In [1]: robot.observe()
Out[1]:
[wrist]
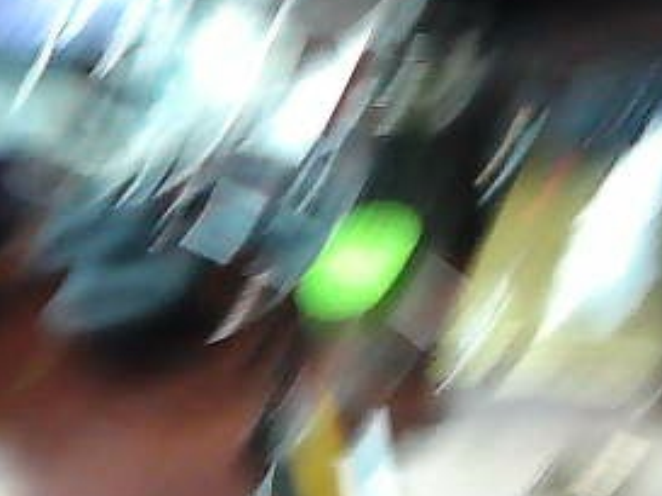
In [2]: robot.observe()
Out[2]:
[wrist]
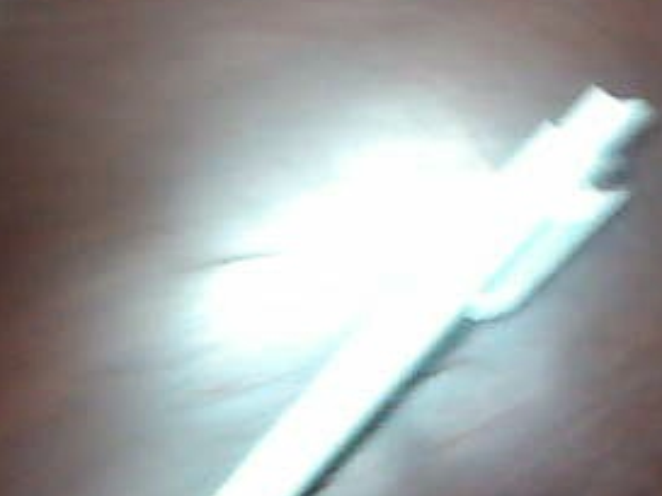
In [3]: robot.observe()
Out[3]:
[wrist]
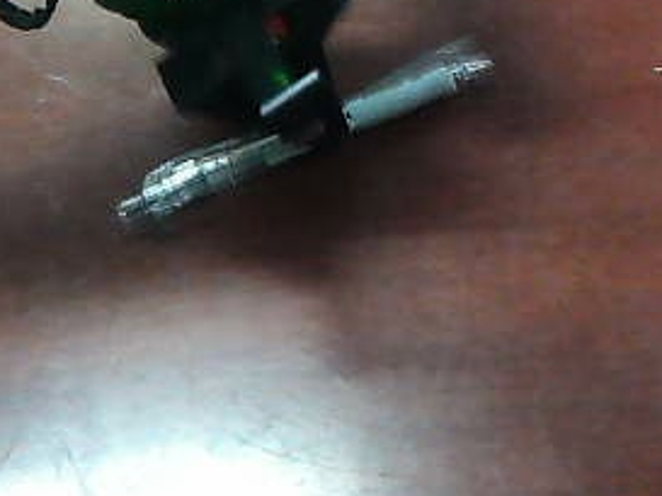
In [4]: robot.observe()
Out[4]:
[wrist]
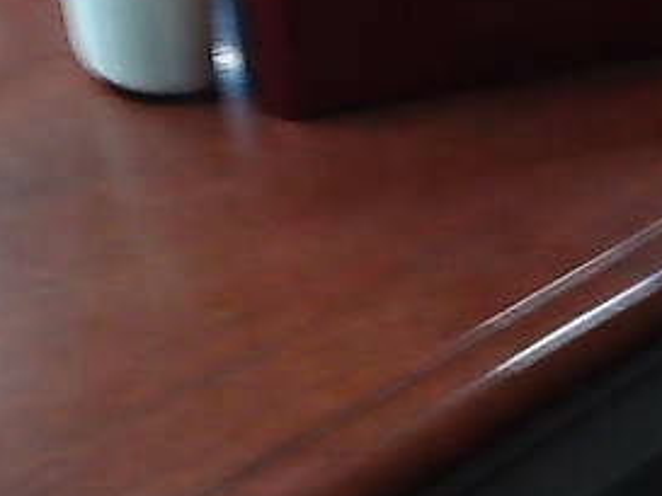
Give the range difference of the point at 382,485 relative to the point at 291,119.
Roughly -0.080 m.

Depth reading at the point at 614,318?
Roughly 0.253 m.

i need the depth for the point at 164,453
Roughly 0.230 m.

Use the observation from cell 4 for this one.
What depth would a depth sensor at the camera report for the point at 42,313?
Roughly 0.260 m.

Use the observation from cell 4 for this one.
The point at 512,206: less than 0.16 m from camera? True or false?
False.

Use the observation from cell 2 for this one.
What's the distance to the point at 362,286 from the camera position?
Roughly 0.201 m.

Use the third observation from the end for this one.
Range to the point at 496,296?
Roughly 0.193 m.

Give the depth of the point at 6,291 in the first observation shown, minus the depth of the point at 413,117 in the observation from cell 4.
0.471 m.

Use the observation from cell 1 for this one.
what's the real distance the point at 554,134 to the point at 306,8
Roughly 0.453 m.

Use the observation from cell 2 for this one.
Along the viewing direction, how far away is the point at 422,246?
Roughly 0.199 m.

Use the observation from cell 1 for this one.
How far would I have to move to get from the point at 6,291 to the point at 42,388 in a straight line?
Roughly 0.121 m.

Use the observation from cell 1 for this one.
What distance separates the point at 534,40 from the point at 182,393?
Roughly 0.330 m.

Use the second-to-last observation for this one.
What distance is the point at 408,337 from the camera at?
Roughly 0.357 m.

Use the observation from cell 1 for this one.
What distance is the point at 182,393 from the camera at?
Roughly 0.665 m.

